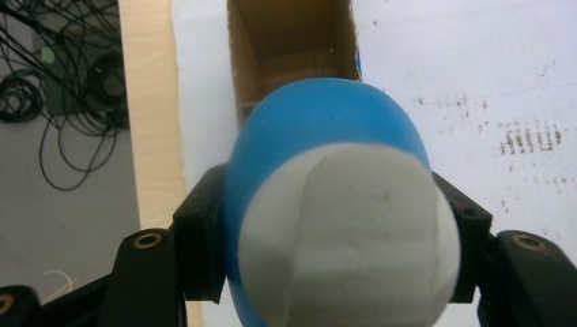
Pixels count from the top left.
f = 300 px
Prompt: does the surface at (176, 49) sit further than 74 centimeters away from the lens
Response: no

Prompt: does the surface at (222, 113) sit further than 80 centimeters away from the lens
Response: no

Prompt: does the surface at (144, 153) sit further than 20 centimeters away from the lens
Response: yes

Prompt: does the surface at (49, 284) sit further than 60 centimeters away from the lens
Response: yes

